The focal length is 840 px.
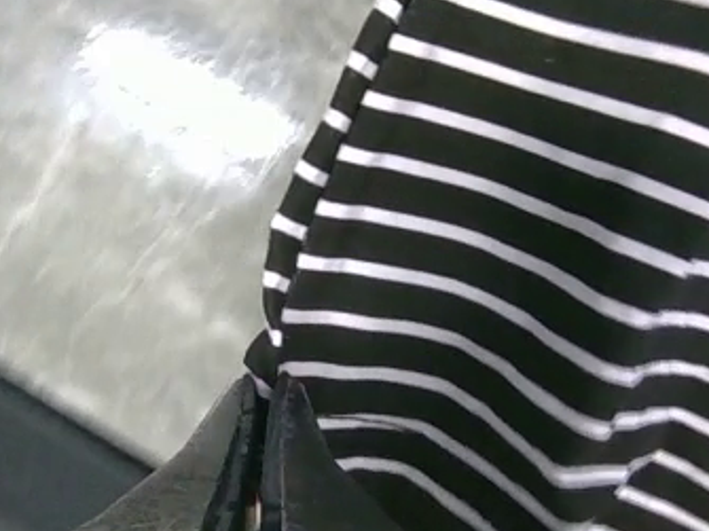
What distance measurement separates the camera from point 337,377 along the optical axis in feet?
0.556

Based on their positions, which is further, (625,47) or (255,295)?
(255,295)

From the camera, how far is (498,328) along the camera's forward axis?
0.536 feet

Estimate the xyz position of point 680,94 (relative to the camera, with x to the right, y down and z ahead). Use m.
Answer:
(0.056, -0.029, 0.149)

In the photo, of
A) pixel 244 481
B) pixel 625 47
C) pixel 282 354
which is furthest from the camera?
pixel 282 354

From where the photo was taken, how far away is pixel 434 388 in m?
0.169

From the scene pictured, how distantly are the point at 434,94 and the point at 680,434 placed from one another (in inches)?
3.29

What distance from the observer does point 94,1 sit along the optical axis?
0.156 meters

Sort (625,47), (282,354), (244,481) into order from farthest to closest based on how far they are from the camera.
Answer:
(282,354)
(625,47)
(244,481)

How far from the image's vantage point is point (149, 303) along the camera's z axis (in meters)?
0.172

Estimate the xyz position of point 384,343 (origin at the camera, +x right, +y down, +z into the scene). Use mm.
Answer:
(6, 16, 167)

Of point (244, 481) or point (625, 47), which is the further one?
point (625, 47)

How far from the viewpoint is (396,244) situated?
0.160 metres

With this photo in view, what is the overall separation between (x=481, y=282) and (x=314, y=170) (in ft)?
0.126

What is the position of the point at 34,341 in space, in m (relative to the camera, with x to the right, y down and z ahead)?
(-0.070, 0.017, 0.177)

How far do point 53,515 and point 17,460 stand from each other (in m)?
0.016

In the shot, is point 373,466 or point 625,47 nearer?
point 625,47

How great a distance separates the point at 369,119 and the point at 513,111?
2.6 centimetres

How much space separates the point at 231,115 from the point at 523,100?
5.4 cm

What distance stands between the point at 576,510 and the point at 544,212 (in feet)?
0.204

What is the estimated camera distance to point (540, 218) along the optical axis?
15.7 cm

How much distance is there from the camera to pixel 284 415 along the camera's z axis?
4.84 inches

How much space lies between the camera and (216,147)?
162 mm
